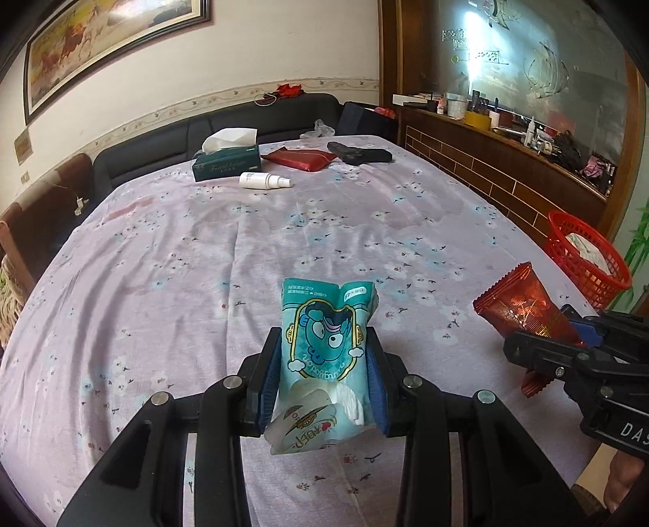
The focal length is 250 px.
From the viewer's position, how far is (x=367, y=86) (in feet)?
4.782

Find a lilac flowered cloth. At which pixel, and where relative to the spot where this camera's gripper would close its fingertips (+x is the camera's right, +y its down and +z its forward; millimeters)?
(283, 226), offset (-51, -90, 185)

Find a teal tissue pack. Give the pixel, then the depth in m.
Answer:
[327,340], 0.106 m

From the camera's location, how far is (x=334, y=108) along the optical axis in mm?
1340

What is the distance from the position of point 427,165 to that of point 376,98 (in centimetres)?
150.1

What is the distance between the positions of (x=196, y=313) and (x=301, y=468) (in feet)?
0.536

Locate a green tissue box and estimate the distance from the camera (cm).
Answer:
(227, 161), 44.2 cm

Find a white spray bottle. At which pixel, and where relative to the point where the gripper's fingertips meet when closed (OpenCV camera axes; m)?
(264, 180), offset (-0.100, -0.187, 0.268)

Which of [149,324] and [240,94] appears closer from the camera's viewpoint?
[149,324]

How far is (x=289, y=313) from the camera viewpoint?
112mm

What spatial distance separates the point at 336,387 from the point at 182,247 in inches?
11.35

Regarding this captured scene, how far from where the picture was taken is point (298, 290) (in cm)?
12.1

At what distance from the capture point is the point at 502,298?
0.373 feet

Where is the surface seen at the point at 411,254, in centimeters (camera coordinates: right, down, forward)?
(9.8, -1.7, 26.5)

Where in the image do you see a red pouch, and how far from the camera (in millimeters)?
[300,158], 491 millimeters

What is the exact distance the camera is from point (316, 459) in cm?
12.2

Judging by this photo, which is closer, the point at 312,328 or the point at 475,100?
the point at 312,328

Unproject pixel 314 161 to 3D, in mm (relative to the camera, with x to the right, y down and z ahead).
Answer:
(-17, -219, 473)

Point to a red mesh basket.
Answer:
(585, 253)

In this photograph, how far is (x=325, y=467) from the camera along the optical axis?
0.385ft

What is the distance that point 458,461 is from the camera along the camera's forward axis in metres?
0.106

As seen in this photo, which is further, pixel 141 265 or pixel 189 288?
pixel 141 265

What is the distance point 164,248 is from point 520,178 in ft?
2.991
